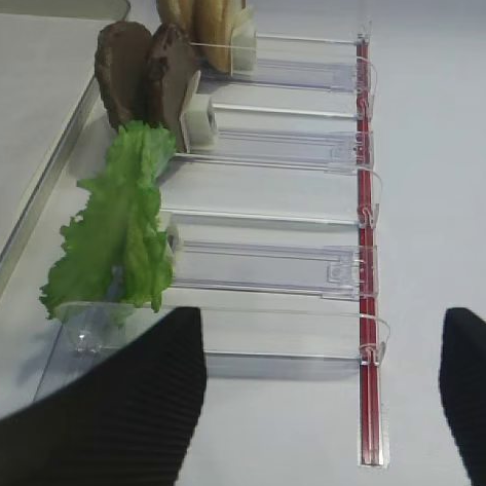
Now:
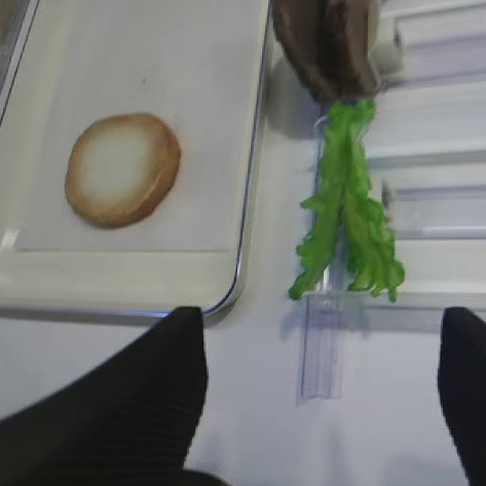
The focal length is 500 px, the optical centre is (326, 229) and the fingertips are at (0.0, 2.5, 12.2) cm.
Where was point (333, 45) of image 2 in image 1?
[148, 91]
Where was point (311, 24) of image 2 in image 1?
[132, 74]
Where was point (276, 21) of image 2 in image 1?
[99, 61]
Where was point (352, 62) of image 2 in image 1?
[164, 111]
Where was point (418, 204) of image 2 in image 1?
[203, 257]
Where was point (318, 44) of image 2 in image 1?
[134, 92]
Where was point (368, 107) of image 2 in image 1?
[168, 137]
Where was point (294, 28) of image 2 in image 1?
[114, 68]
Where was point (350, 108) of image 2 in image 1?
[148, 126]
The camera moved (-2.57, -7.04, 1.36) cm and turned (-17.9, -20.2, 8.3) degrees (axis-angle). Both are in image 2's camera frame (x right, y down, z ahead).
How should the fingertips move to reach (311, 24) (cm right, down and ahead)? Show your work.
Same point in image 1: (132, 74)
Lens distortion: small
Corrected for the turn = (132, 74) rotated by (17.9, 20.2, -8.3) degrees = (271, -80)
Parallax in y = -80 - 24 = -104 px
Pixels from centre = -80 - 229 = -309 px
Depth = (focal length * move down - pixels from centre * move ahead) / parallax = (500 * (-7.04) - (-309) * 1.36) / (-104) = (-3520 - (-420.24)) / (-104) = -3099.76 / (-104) = 29.8 cm
Right of the camera = (x - centre x) * depth / focal length = (311 - 326) * 29.8 / 500 = -0.9 cm
Down from the camera = (y - centre y) * depth / focal length = (24 - 229) * 29.8 / 500 = -12.2 cm
From the fingertips = (right, down, depth) - fingertips = (-0.9, -12.2, 29.8) - (0.0, 2.5, 12.2) = (-0.9, -14.7, 17.6) cm
Would the fingertips close on that exact spot? no
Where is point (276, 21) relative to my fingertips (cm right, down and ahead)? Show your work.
Same point in image 1: (99, 61)
Lens distortion: small
Corrected for the turn = (99, 61) rotated by (17.9, 20.2, -8.3) degrees = (238, -84)
Parallax in y = -84 - 21 = -105 px
Pixels from centre = -84 - 229 = -313 px
Depth = (focal length * move down - pixels from centre * move ahead) / parallax = (500 * (-7.04) - (-313) * 1.36) / (-105) = (-3520 - (-425.68)) / (-105) = -3094.32 / (-105) = 29.5 cm
Right of the camera = (x - centre x) * depth / focal length = (276 - 326) * 29.5 / 500 = -3.0 cm
Down from the camera = (y - centre y) * depth / focal length = (21 - 229) * 29.5 / 500 = -12.3 cm
From the fingertips = (right, down, depth) - fingertips = (-3.0, -12.3, 29.5) - (0.0, 2.5, 12.2) = (-3.0, -14.8, 17.3) cm
Would the fingertips close on that exact spot? no
